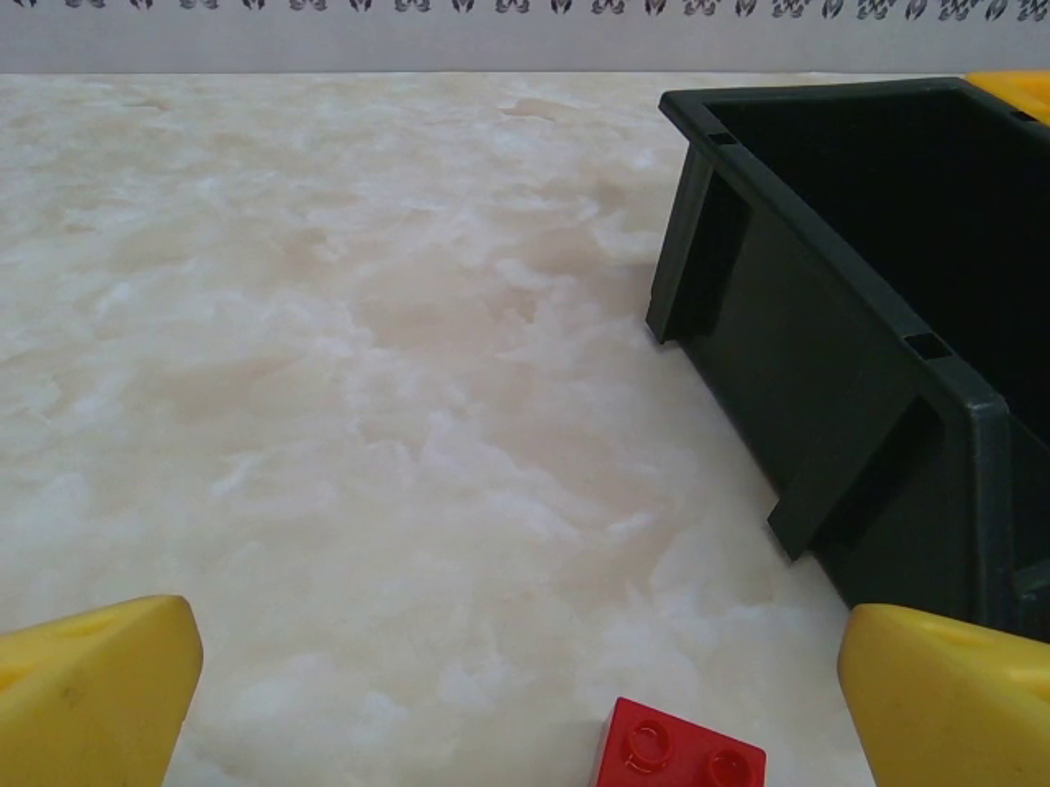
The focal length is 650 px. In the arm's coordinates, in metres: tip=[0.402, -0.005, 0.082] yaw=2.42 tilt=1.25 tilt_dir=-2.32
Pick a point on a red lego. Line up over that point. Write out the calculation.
Red lego: pixel (653, 750)
Spot straight below the gripper: (495, 773)
Gap right in the picture ≈ 0.030 m
Gap up in the picture ≈ 0.000 m
Picture right, in the arm's axes = (cos(yaw), sin(yaw)) = (cos(2.42), sin(2.42)) = (-0.751, 0.661)
Picture up, in the arm's axes = (-sin(yaw), cos(yaw)) = (-0.661, -0.751)
Move = gap right × picture right + gap up × picture up = 0.030 × (-0.751, 0.661) + 0.000 × (-0.661, -0.751) = (-0.023, 0.020) m
Target = tip + move = (0.402, -0.005) + (-0.023, 0.020) = (0.379, 0.015) m
Length of the move = √((-0.023)² + 0.020²) = 0.030 m
Lined up before moving (within 0.02 m)? 0.030 ≥ 0.02, so no
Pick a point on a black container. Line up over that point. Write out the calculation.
Black container: pixel (850, 286)
Spot straight below the gripper: (495, 773)
Gap right in the picture ≈ 0.071 m
Gap up in the picture ≈ 0.076 m
Picture right, in the arm's axes = (cos(yaw), sin(yaw)) = (cos(2.42), sin(2.42)) = (-0.751, 0.661)
Picture up, in the arm's axes = (-sin(yaw), cos(yaw)) = (-0.661, -0.751)
Move = gap right × picture right + gap up × picture up = 0.071 × (-0.751, 0.661) + 0.076 × (-0.661, -0.751) = (-0.104, -0.010) m
Target = tip + move = (0.402, -0.005) + (-0.104, -0.010) = (0.298, -0.015) m
Length of the move = √((-0.104)² + (-0.010)²) = 0.104 m
Lined up before moving (within 0.02 m)? 0.104 ≥ 0.02, so no
